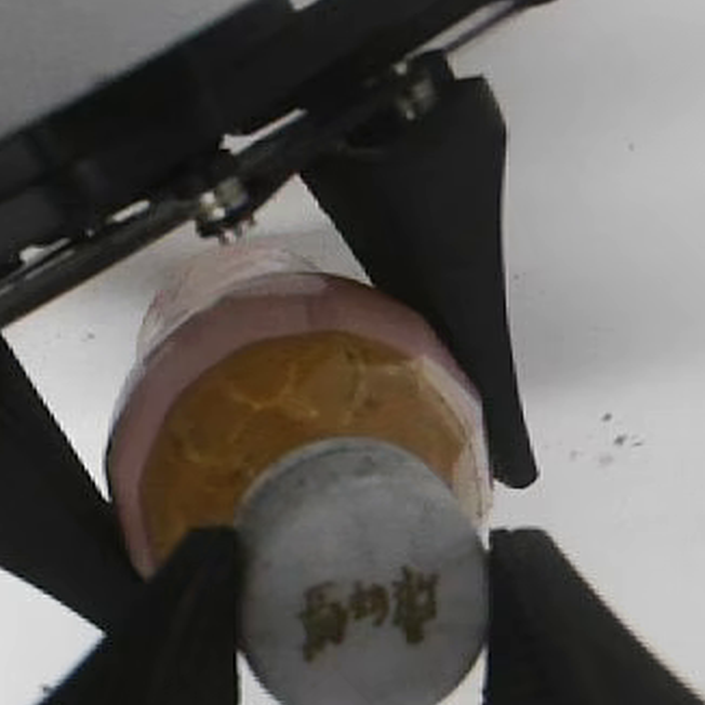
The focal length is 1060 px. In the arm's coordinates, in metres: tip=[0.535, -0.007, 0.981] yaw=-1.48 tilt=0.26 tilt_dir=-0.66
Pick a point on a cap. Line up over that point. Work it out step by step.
Cap: at (366, 610)
Where the gripper would land: (367, 610)
Offset right in the image: about -0.002 m
Offset up in the image: about 0.003 m
Image right, in the arm's axes = (cos(yaw), sin(yaw)) = (cos(-1.48), sin(-1.48)) = (0.091, -0.996)
Image up, in the arm's axes = (-sin(yaw), cos(yaw)) = (0.996, 0.091)
Move = offset right * image right + offset up * image up = -0.002 * (0.091, -0.996) + 0.003 * (0.996, 0.091) = (0.003, 0.002) m
New position = tip + move = (0.535, -0.007) + (0.003, 0.002) = (0.538, -0.005) m
Distance to move = sqrt(0.003^2 + 0.002^2) = 0.004 m
Lined up already (within 0.02 m)? 0.004 < 0.02, so yes
